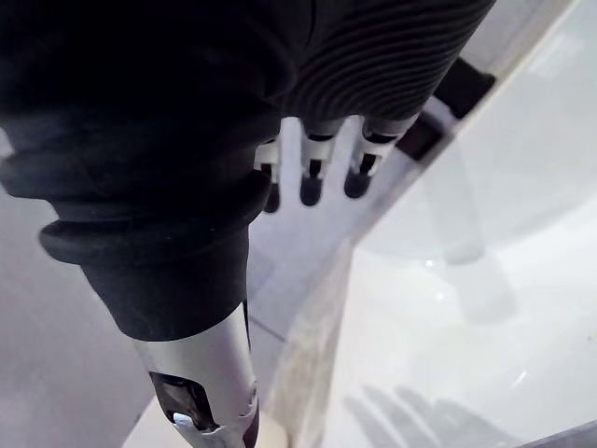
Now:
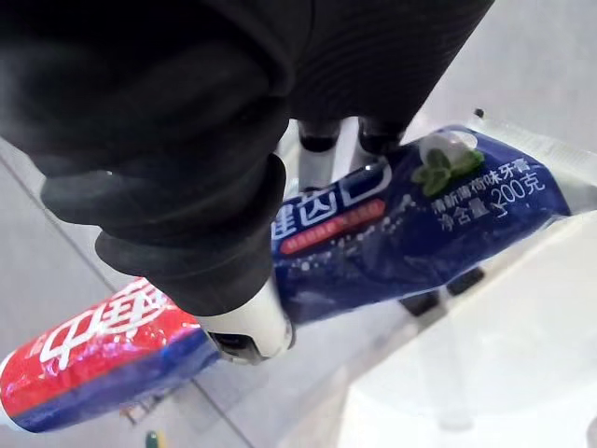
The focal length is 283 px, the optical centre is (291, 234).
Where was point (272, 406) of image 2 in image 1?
[285, 290]
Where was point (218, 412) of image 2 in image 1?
hidden
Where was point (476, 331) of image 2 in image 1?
[487, 149]
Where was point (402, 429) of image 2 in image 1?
[412, 271]
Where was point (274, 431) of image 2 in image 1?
[292, 310]
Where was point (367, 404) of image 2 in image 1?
[373, 257]
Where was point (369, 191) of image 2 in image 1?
out of view
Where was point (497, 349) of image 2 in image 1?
[513, 162]
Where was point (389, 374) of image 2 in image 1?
[393, 224]
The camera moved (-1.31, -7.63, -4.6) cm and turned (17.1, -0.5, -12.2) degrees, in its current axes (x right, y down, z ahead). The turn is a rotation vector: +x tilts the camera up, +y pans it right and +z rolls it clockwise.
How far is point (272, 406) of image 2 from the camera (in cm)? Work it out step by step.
In image 1: (285, 290)
Lens distortion: small
Corrected for the turn = (285, 290) rotated by (-17.1, 0.5, 12.2) degrees = (264, 383)
Parallax in y = 383 - 406 = -23 px
Pixels from centre = 383 - 234 = 149 px
Depth = (focal length * move down - pixels from centre * move ahead) / parallax = (283 * (-7.63) - 149 * (-4.6)) / (-23) = (-2159.29 - (-685.4)) / (-23) = -1473.89 / (-23) = 64.1 cm
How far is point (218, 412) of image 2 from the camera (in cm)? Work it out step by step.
In image 1: hidden, so can't triangulate
Depth ≈ 71.5 cm
